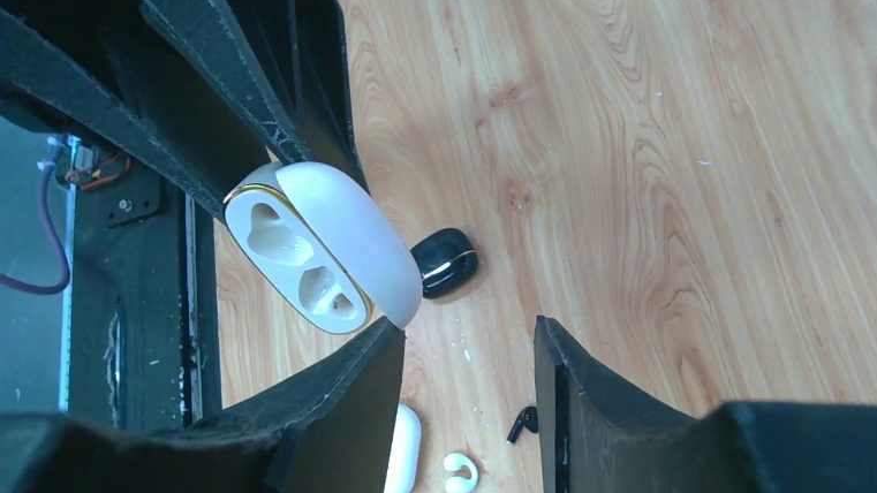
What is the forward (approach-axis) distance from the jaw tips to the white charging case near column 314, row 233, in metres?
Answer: 0.007 m in the pointing direction.
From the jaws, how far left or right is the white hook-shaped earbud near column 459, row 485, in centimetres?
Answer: That's 1.1 cm to the left.
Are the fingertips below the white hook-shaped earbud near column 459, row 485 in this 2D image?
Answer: No.
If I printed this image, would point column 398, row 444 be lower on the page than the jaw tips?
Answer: Yes.
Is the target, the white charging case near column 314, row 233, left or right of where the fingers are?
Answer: Pretty sure it's left.
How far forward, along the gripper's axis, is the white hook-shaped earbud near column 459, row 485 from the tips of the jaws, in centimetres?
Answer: About 1.9 cm, forward only.
